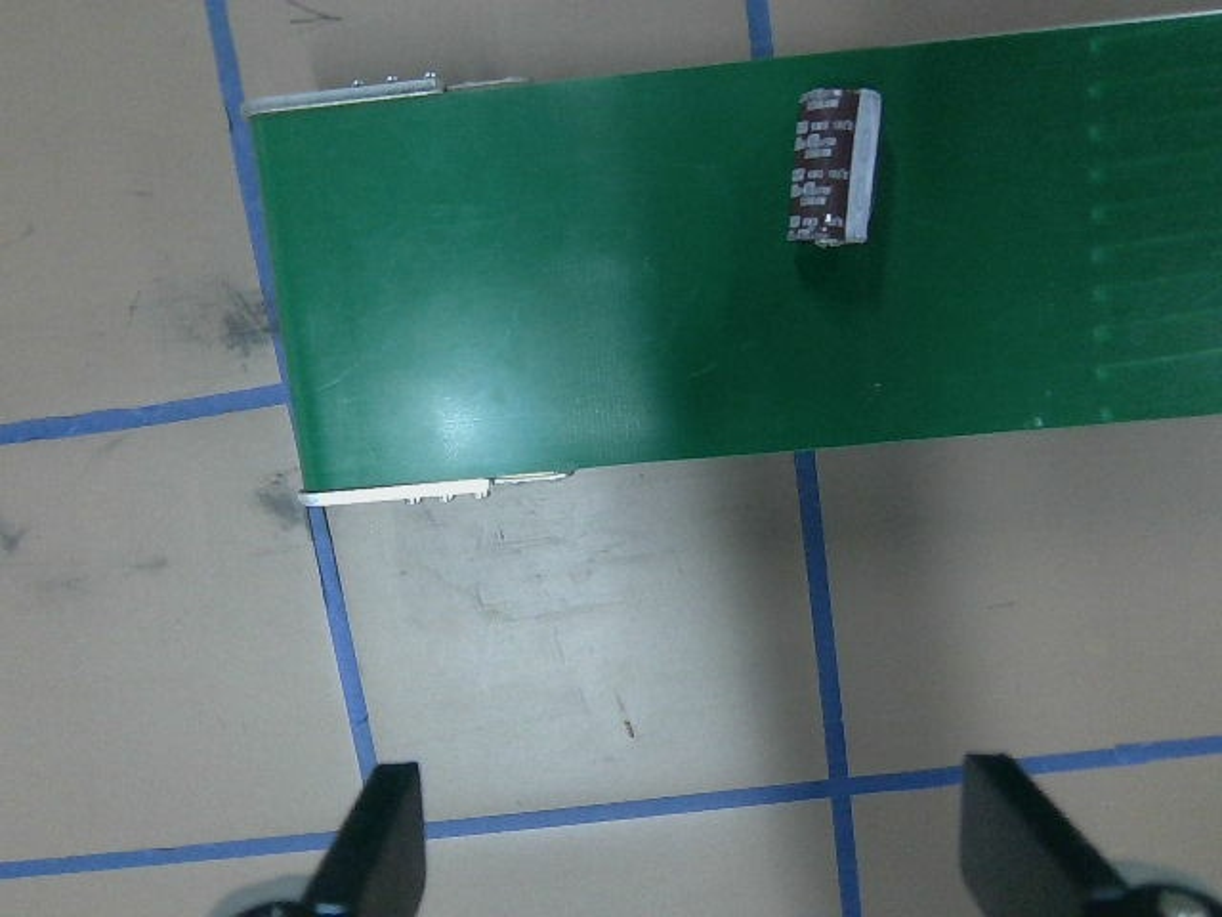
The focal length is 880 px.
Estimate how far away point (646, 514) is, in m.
0.434
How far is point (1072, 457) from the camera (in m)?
0.421
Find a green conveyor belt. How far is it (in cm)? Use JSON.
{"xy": [537, 277], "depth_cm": 35.1}
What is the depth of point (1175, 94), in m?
0.337
